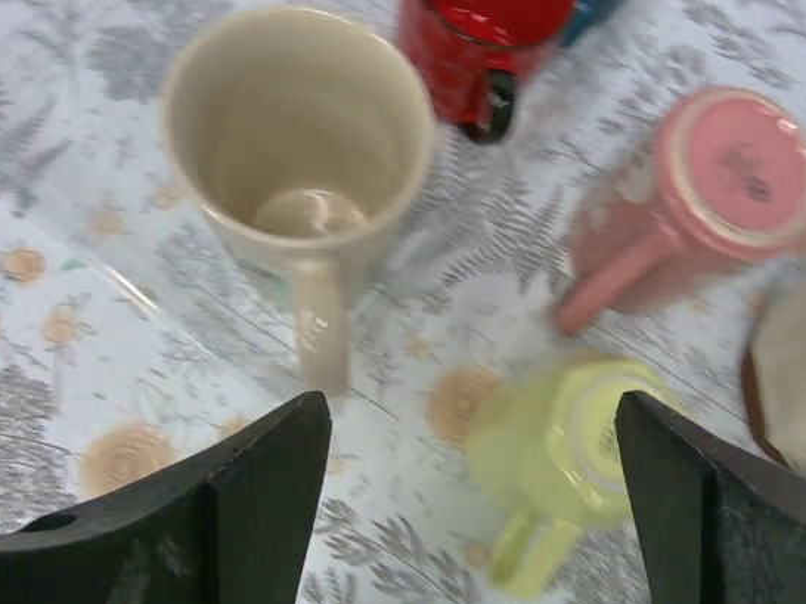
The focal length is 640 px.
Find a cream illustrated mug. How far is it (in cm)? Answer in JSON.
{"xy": [294, 126], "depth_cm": 28.3}
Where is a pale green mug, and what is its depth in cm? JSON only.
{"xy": [558, 445], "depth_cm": 24.7}
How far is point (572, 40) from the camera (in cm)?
40.3
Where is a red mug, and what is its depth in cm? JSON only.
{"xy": [495, 6], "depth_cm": 37.2}
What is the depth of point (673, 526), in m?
0.109
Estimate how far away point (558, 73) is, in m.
0.413
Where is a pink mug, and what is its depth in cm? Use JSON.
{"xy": [728, 172], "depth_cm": 28.8}
